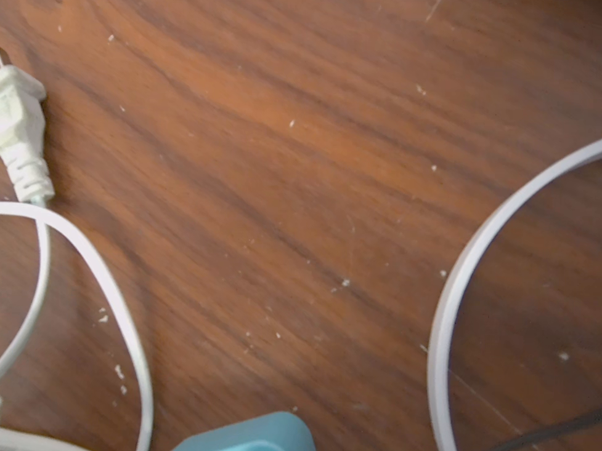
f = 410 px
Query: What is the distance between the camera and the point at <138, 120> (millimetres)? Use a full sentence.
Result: The distance between the lens and the point at <138, 120> is 153 millimetres.
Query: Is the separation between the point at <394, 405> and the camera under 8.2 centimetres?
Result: No.
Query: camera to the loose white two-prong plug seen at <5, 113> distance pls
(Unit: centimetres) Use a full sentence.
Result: The z-distance from the camera to the loose white two-prong plug seen at <5, 113> is 14.0 centimetres.
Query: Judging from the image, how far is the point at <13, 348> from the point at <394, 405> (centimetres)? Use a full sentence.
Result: Measured in 3D, the distance from the point at <13, 348> to the point at <394, 405> is 13.6 centimetres.
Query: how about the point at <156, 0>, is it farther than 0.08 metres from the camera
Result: Yes.
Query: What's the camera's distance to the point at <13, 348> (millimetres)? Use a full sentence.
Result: Looking through the camera, the point at <13, 348> is about 137 millimetres away.
